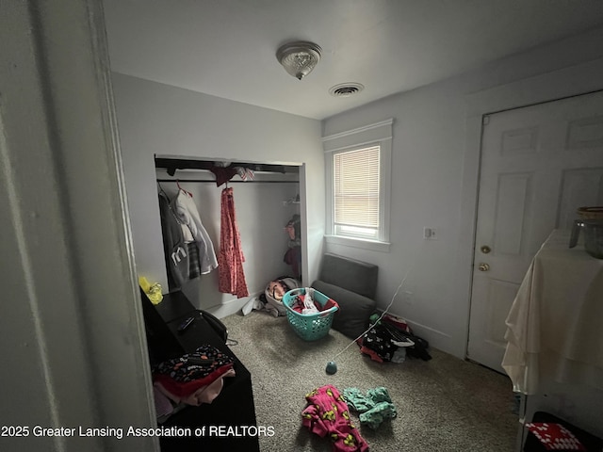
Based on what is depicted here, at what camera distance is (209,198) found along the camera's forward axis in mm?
2678

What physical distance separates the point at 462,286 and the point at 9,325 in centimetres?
241

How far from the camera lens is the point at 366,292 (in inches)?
98.9

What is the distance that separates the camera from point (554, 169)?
4.93 feet

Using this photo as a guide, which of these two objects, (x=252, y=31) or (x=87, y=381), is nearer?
(x=87, y=381)

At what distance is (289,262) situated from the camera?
334 cm

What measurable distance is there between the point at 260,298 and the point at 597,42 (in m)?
3.49

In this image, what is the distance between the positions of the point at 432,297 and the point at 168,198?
2742mm

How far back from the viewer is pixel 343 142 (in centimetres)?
266

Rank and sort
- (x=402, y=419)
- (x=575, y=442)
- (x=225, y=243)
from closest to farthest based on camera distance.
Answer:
(x=575, y=442)
(x=402, y=419)
(x=225, y=243)

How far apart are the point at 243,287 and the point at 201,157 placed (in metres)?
1.53

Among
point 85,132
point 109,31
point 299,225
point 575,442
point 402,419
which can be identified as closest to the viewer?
point 85,132

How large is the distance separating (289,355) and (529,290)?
1826 millimetres

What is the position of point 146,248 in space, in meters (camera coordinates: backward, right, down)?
(-1.84, -1.23, 0.18)

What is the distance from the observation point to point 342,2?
1.10 m

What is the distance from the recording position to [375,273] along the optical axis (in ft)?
8.23

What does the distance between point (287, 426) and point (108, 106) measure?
1893 millimetres

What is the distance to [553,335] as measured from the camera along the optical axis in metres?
1.04

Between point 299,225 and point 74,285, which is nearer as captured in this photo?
point 74,285

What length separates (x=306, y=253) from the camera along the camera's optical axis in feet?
9.56

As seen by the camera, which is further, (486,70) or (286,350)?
(286,350)

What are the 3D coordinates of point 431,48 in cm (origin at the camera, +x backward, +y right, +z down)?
(-146, 82, -112)

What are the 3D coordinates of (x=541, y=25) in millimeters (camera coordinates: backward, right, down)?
(-1283, 1327, -1108)
